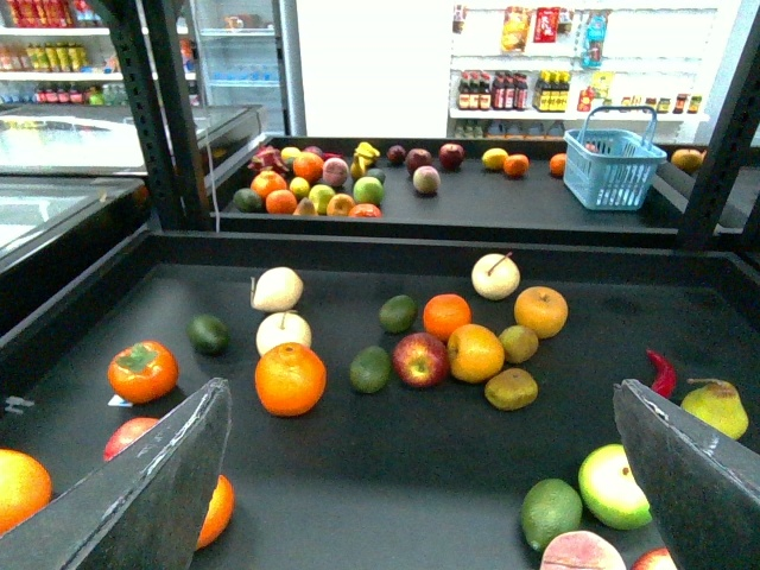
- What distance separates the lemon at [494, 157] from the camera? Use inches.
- That's 79.1 in.
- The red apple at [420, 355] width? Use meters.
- My estimate is 0.079 m.
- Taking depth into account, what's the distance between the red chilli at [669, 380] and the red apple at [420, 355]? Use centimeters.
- roughly 37.5 cm
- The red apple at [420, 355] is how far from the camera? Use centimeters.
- About 68.8 cm from the camera.
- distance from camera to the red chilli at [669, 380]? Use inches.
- Depth: 27.6 in.
